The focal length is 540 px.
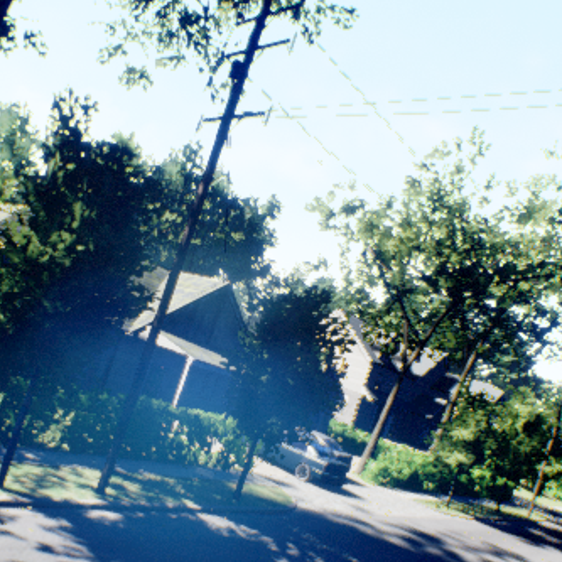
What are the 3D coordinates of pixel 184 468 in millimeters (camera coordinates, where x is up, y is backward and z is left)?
(-5951, -16256, 3065)

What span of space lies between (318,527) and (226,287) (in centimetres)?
1731

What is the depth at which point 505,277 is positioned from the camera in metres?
27.9

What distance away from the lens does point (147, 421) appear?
601 inches

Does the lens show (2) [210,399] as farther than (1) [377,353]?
No

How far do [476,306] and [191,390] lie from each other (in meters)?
15.7

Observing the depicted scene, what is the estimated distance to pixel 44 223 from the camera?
8.13 meters

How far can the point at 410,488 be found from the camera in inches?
1175

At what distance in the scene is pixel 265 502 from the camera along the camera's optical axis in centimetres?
1563

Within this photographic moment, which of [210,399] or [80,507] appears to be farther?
[210,399]

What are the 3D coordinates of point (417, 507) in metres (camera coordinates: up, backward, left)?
(-10.55, -24.97, -6.16)

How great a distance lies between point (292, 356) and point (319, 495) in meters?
8.43

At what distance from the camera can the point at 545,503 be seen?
54635mm

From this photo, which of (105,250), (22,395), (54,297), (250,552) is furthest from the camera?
(22,395)

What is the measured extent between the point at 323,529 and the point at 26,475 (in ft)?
28.4

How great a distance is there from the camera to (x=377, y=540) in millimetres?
16107

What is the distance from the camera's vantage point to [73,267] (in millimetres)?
9320

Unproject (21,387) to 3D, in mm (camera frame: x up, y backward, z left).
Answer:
(-2634, -12333, 6373)

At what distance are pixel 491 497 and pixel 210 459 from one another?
29.9 meters

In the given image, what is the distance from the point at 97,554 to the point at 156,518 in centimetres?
284

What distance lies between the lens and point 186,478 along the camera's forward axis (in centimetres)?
1507

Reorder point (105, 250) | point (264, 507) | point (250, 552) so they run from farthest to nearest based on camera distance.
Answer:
1. point (264, 507)
2. point (250, 552)
3. point (105, 250)

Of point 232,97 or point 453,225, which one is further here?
point 453,225
